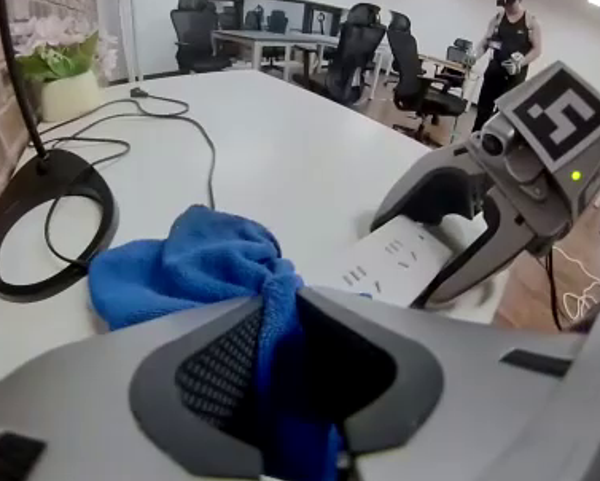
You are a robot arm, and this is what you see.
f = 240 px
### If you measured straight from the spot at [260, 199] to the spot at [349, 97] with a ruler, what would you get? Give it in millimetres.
1877 mm

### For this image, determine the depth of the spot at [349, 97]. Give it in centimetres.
Looks like 169.4 cm.

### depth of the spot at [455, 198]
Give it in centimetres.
21.6 cm from the camera.

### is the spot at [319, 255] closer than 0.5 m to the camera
yep

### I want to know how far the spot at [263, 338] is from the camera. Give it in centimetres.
Roughly 10.2 cm.

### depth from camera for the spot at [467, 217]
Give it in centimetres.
That's 23.5 cm.

